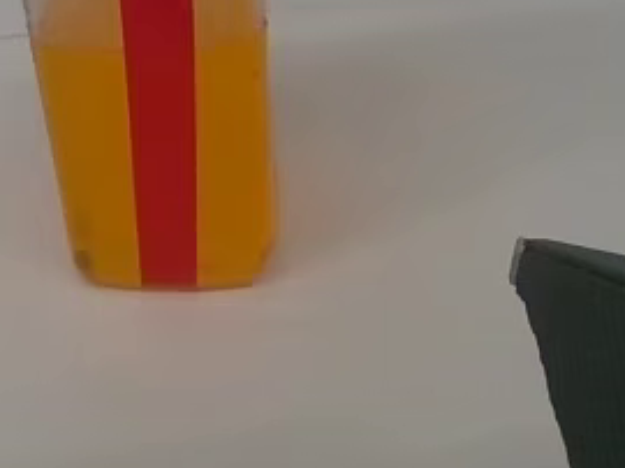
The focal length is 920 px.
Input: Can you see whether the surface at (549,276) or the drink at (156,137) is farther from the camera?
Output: the drink at (156,137)
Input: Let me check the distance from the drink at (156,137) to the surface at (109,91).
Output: 0.5in
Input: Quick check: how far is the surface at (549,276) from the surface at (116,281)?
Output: 4.4in
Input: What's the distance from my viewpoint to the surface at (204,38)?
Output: 6.5in
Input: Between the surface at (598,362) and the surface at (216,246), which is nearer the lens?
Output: the surface at (598,362)
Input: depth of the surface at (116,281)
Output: 7.6in
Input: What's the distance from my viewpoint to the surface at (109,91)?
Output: 6.6in
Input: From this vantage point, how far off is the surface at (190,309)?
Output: 7.6in
